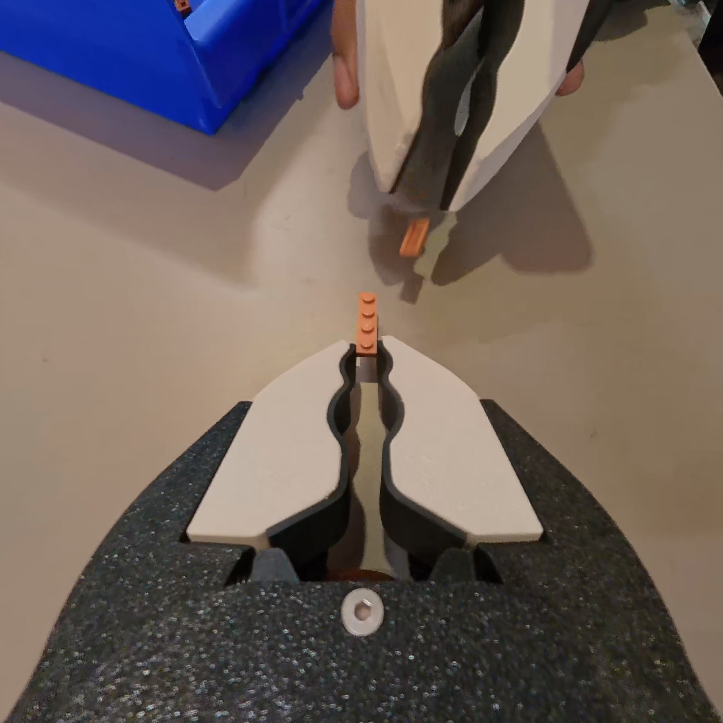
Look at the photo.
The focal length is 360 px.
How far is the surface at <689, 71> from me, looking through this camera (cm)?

22.9

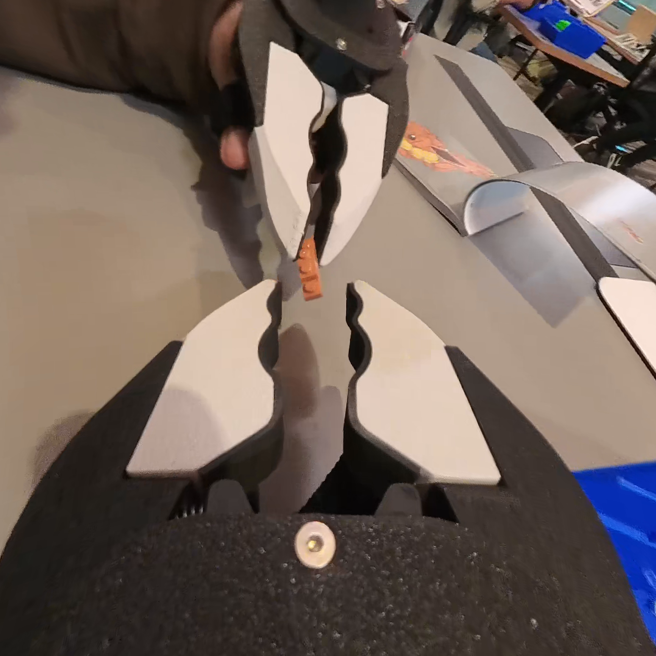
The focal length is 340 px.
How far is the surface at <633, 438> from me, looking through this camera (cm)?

25.2

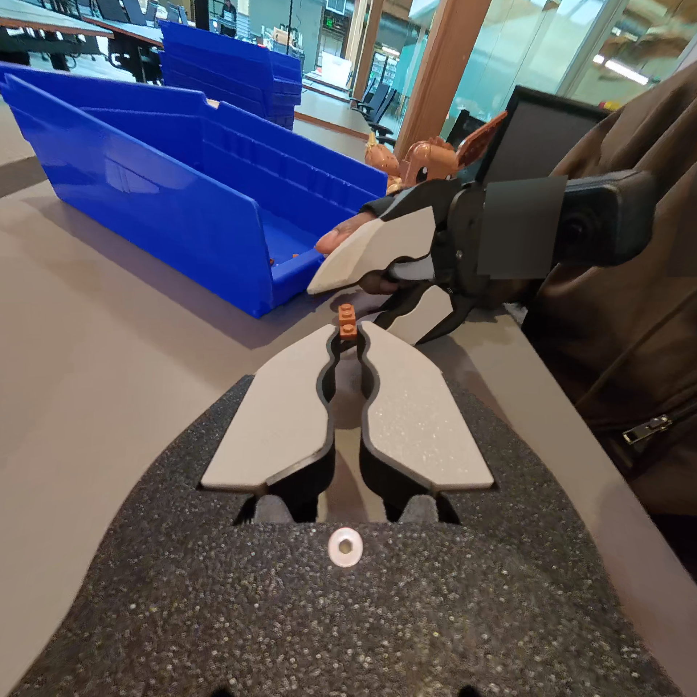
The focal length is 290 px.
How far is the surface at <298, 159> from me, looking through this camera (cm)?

36.0

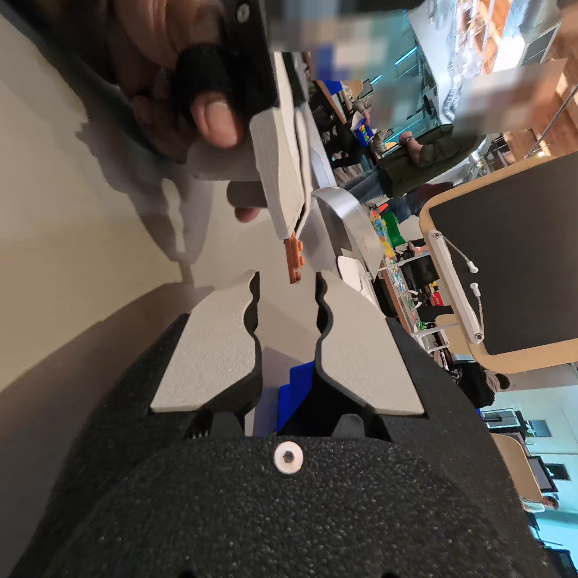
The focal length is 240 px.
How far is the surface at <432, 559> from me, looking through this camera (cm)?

3.8

